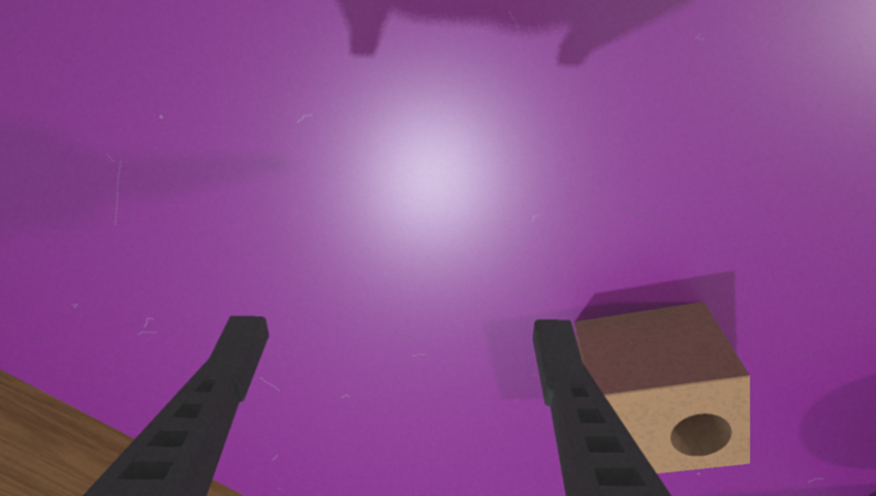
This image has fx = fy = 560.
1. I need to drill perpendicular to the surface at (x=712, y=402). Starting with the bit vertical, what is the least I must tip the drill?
0 deg
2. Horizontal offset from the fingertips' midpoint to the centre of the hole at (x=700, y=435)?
5.9 inches
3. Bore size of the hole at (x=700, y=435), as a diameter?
1.0 inches
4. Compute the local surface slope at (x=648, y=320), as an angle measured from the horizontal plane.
90 deg
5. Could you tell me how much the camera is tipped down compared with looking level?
62 deg
